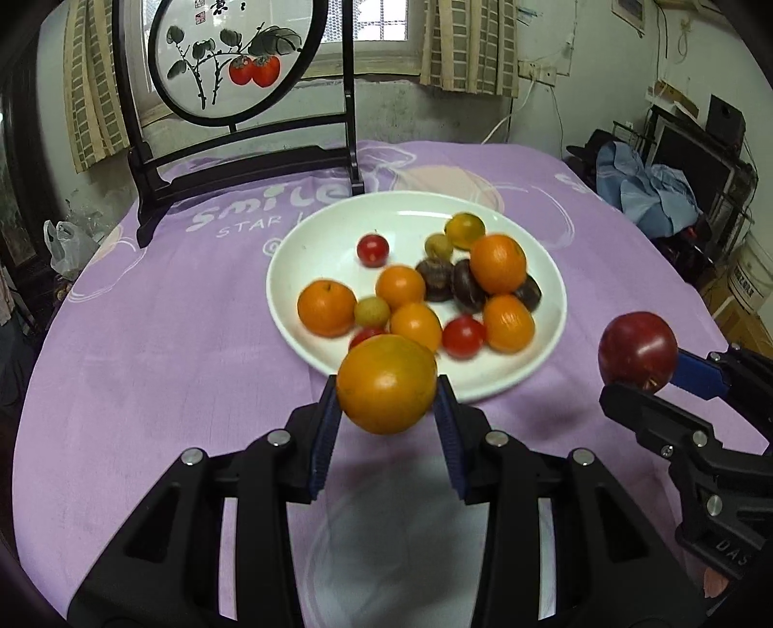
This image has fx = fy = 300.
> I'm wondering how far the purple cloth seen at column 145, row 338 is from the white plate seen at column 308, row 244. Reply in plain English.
The direct distance between the white plate seen at column 308, row 244 and the purple cloth seen at column 145, row 338 works out to 192 mm.
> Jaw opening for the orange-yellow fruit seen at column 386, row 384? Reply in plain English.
The orange-yellow fruit seen at column 386, row 384 is approximately 36 mm in width.
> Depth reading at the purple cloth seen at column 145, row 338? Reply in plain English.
From the viewpoint of this photo, the purple cloth seen at column 145, row 338 is 215 mm away.
